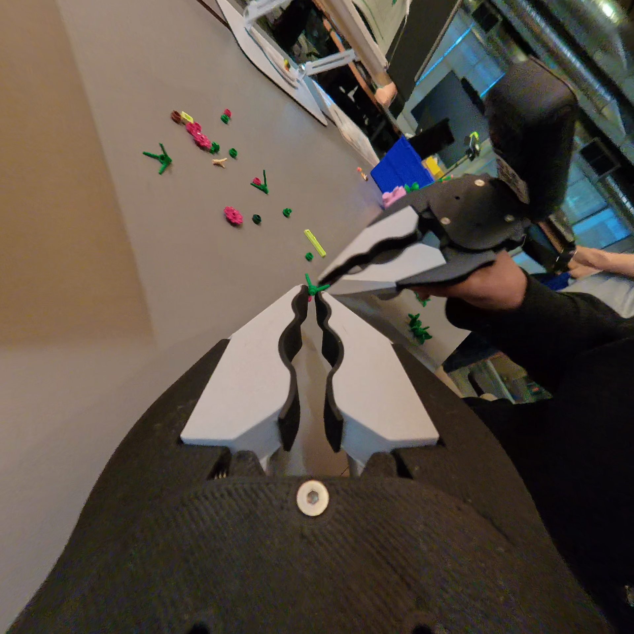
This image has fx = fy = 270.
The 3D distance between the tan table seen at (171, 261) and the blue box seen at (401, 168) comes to 25.2 inches.
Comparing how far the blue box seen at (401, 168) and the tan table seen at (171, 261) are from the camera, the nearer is the tan table.
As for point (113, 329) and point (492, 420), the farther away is point (492, 420).
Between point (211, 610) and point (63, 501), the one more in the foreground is point (211, 610).
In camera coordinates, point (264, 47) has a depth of 18.2 inches.
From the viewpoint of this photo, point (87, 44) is 6.9 inches away.
